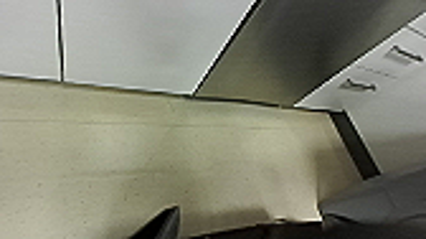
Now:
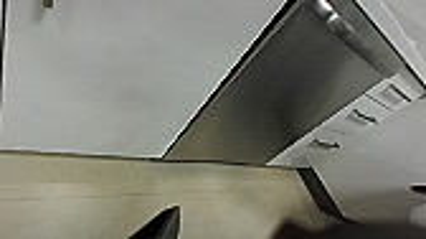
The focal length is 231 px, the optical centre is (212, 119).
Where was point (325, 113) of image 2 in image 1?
[361, 49]
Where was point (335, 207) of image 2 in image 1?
[366, 150]
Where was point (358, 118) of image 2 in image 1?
[400, 56]
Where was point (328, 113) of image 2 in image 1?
[363, 49]
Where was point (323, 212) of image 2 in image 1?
[352, 156]
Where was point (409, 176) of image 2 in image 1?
out of view
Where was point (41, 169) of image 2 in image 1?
[97, 100]
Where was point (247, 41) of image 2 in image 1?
out of view
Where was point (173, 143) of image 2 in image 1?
[203, 80]
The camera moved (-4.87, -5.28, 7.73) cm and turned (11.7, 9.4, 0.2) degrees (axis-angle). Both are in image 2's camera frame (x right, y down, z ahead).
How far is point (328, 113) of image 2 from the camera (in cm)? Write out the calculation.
Match in image 1: (363, 49)
Lens distortion: small
Without the rotation = (363, 49) rotated by (-11.7, -9.4, -0.2) degrees = (309, 101)
Disparity in x = 309 - 328 = -19 px
Pixels from centre = 309 - 212 = 97 px
Depth = (focal length * move right - pixels from centre * move ahead) / disparity = (231 * (-4.87) - 97 * 7.73) / (-19) = (-1124.97 - 749.81) / (-19) = -1874.78 / (-19) = 98.7 cm
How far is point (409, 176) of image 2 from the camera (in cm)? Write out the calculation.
Match in image 1: out of view, so can't triangulate
Depth: about 120.9 cm
